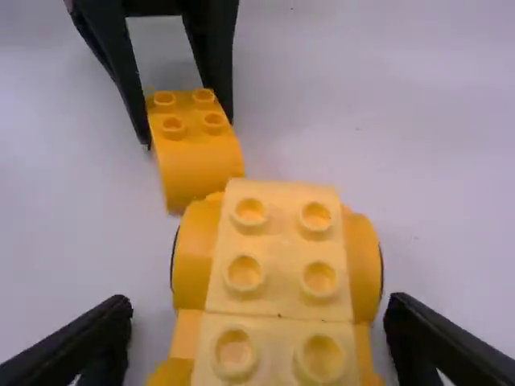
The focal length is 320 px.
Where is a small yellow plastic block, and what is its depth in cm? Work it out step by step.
Location: (197, 152)
Endpoints: (155, 154), (235, 136)
Span in the image = √((235 - 155)² + (154 - 136)²) = 82 px
Real span ≈ 3.2 cm
Distance from the camera = focal length · real span / span in the image = 320 · 3.2 / 82 = 12.5 cm
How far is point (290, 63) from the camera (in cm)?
19.6
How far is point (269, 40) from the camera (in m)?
0.21
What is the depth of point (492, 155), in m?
0.15
